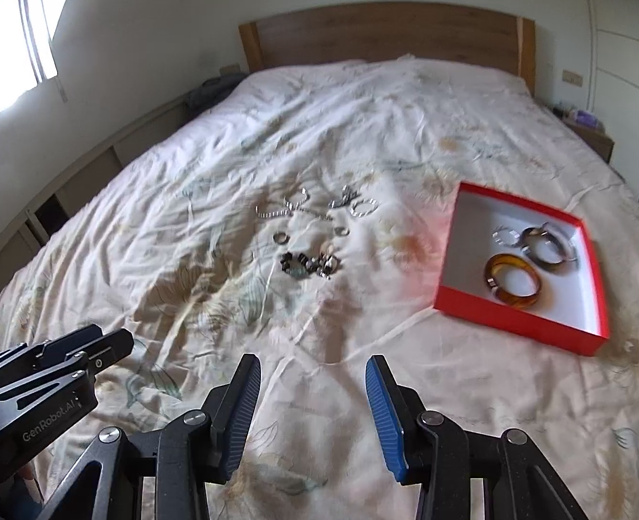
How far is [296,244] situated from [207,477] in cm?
34.0

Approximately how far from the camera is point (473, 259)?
0.320 meters

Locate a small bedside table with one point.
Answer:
(591,134)

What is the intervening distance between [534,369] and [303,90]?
4.437 ft

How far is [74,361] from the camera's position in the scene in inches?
4.15

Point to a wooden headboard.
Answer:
[382,34]

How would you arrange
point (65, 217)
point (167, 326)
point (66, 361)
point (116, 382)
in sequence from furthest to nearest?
point (65, 217) > point (167, 326) > point (116, 382) > point (66, 361)

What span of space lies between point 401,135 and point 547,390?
59.1cm

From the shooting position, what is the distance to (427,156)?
20.73 inches

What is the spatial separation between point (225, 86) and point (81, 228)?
155.3 cm

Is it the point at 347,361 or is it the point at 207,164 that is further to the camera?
the point at 207,164

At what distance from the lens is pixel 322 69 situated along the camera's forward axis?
1282 mm

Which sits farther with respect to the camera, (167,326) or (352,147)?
(352,147)

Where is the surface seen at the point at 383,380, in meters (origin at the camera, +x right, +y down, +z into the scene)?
(0.023, 0.043, 0.098)

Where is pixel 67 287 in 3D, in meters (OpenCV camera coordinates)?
(-0.461, 0.037, 0.390)

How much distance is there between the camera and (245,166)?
596mm

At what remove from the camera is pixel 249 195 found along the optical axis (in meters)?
0.467

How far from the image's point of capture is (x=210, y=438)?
0.069m

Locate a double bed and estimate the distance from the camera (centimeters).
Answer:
[353,296], 31.7 centimeters

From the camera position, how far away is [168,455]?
0.182 feet
